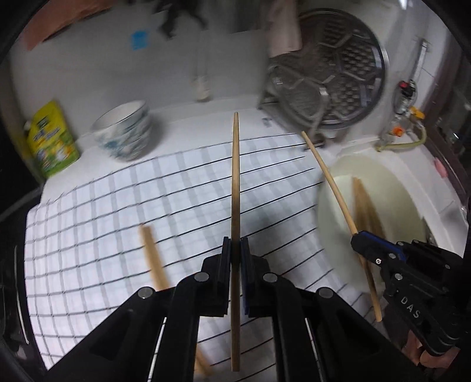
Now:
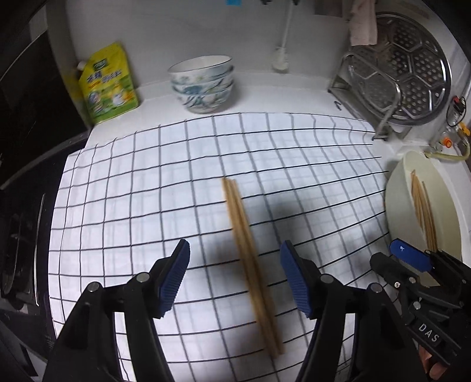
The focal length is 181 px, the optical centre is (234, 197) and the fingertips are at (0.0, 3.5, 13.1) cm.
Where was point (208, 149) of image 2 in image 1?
[128, 199]
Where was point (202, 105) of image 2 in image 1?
[123, 156]
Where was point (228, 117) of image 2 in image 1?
[145, 164]
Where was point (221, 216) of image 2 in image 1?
[140, 260]
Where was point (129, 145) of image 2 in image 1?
[71, 200]
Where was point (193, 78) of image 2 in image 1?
[110, 133]
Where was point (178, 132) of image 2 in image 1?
[105, 185]
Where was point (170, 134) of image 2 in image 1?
[100, 188]
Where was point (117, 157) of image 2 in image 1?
[64, 212]
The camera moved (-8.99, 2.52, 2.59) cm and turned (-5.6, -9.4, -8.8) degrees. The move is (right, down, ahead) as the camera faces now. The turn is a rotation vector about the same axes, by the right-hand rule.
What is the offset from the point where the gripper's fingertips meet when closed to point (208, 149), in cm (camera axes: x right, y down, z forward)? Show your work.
Match in image 1: (128, 199)
Lens distortion: too large to triangulate
Estimated depth ≈ 27.2 cm
Right of the camera ≈ -4.1 cm
Down from the camera ≈ -7.5 cm
Offset = (right, down, depth) − fingertips = (-4.1, -7.5, 27.2) − (0.0, 3.5, 13.1) = (-4.1, -11.0, 14.1) cm
Between the fingers? no
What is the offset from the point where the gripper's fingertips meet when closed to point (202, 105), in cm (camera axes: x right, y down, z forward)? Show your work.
Match in image 1: (123, 156)
Lens distortion: too large to triangulate
Estimated depth ≈ 28.6 cm
Right of the camera ≈ -5.7 cm
Down from the camera ≈ -16.2 cm
Offset = (right, down, depth) − fingertips = (-5.7, -16.2, 28.6) − (0.0, 3.5, 13.1) = (-5.7, -19.7, 15.5) cm
Between the fingers? no
